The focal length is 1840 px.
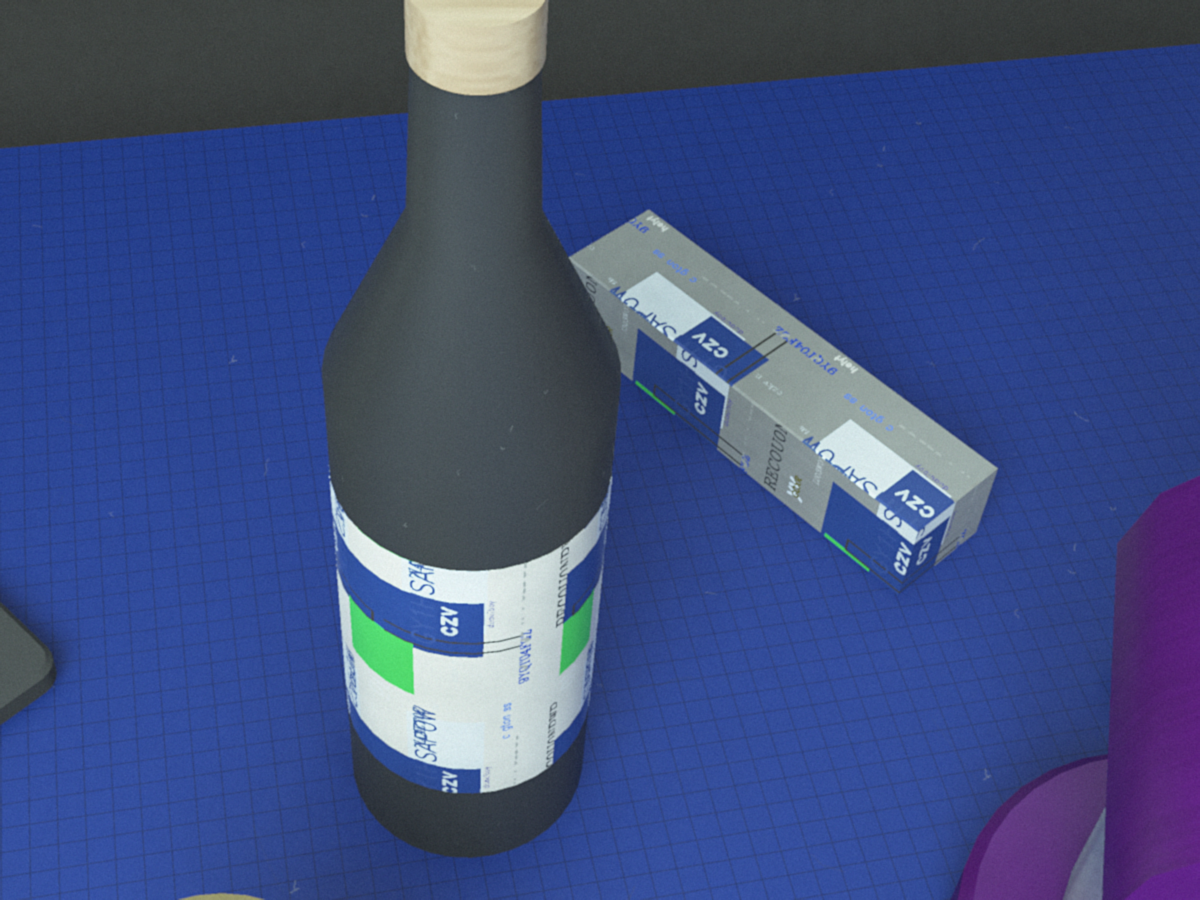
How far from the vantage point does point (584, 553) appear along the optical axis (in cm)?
49.0

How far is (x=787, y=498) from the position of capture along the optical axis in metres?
0.682

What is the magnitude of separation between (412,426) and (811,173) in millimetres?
415

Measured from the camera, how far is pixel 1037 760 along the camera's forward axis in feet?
2.030

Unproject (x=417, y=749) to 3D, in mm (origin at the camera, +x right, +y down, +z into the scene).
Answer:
(-53, 88, 538)

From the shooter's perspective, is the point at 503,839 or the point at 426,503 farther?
the point at 503,839

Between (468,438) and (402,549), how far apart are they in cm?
4.6

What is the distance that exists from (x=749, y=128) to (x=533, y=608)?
398 millimetres

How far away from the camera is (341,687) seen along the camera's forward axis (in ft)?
2.038

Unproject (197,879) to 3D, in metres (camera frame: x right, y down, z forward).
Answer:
(-0.125, 0.134, 0.572)

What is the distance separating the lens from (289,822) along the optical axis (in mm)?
587

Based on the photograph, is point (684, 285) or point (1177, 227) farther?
point (1177, 227)

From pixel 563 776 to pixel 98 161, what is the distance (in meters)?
0.372

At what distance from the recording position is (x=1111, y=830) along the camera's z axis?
440mm

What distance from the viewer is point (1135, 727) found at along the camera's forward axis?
447 millimetres

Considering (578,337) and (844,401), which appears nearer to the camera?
(578,337)

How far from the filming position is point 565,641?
51.3 centimetres
